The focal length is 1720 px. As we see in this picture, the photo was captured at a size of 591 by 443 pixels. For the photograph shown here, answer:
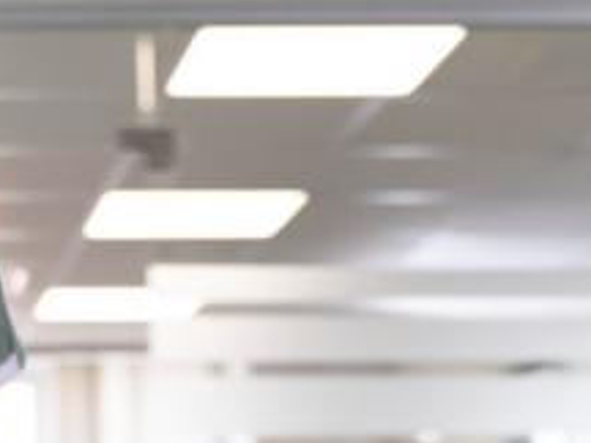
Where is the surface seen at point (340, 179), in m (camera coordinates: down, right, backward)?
(-0.11, 0.12, -4.74)

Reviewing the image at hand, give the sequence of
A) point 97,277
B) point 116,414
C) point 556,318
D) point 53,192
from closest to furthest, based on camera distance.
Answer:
1. point 556,318
2. point 53,192
3. point 97,277
4. point 116,414

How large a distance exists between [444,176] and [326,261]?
505 mm

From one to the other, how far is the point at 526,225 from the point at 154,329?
46.1 inches

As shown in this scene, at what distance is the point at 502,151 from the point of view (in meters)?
4.76

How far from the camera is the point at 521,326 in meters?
4.43

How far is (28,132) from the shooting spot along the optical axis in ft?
15.4

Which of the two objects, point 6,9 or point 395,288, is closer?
point 6,9

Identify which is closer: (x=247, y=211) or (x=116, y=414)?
(x=247, y=211)

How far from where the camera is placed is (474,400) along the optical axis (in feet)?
14.3

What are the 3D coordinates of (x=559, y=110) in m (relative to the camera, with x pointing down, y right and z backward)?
(-0.29, 0.68, -4.58)

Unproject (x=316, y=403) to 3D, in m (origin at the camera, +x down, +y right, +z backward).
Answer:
(0.46, 0.05, -4.31)

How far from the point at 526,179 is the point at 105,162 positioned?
1.19m

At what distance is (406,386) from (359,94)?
0.74 m

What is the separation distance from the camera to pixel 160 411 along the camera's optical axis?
4.31m

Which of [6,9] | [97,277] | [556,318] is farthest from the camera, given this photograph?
[97,277]

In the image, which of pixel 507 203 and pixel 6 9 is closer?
pixel 6 9

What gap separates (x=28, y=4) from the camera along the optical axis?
3731mm

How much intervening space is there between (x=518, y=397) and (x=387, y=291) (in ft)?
1.42

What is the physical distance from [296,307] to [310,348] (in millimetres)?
127

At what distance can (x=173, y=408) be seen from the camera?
431 centimetres

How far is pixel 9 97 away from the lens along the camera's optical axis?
440 centimetres

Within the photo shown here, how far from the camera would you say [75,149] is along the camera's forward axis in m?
4.85
